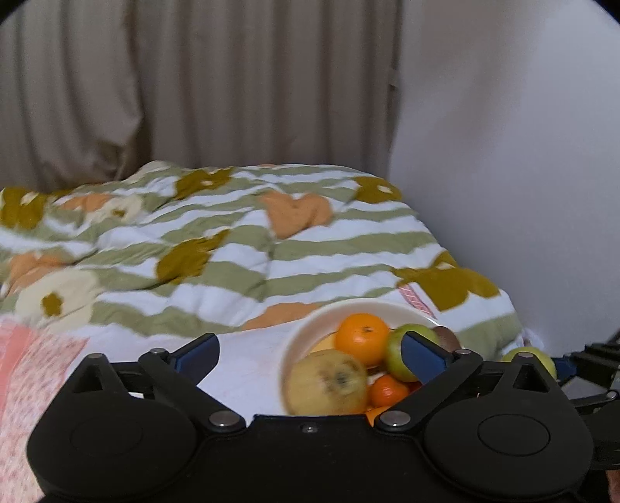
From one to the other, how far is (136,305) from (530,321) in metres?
1.01

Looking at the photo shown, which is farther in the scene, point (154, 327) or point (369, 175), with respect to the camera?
point (369, 175)

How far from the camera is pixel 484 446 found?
0.149 ft

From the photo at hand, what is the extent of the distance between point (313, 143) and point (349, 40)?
53.7 cm

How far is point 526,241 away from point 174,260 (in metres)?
0.92

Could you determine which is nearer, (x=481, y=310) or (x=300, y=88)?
(x=481, y=310)

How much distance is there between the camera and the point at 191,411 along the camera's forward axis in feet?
0.21

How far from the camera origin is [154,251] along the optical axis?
0.67 m

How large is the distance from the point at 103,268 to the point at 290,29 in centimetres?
111.1

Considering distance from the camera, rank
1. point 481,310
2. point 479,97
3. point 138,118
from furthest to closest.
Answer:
point 138,118, point 479,97, point 481,310

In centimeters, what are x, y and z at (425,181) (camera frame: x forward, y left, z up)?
(104.1, -45.1, 35.0)

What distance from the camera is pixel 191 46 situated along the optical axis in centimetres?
84.3

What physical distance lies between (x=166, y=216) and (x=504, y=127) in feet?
3.45

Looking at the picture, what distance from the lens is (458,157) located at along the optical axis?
2.714ft

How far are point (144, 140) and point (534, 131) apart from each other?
141.5 centimetres

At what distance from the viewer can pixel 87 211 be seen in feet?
2.47

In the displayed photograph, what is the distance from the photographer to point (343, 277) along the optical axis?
0.65 metres

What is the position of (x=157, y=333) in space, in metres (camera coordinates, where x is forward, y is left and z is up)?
(0.471, 0.280, -0.117)

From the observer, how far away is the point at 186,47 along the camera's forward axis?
83.4cm

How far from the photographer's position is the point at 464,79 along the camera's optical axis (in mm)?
689

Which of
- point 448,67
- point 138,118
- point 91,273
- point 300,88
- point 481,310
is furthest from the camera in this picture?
point 300,88

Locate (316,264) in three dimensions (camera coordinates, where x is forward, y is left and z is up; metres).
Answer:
(0.717, -0.015, 0.014)

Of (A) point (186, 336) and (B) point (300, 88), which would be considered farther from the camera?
(B) point (300, 88)
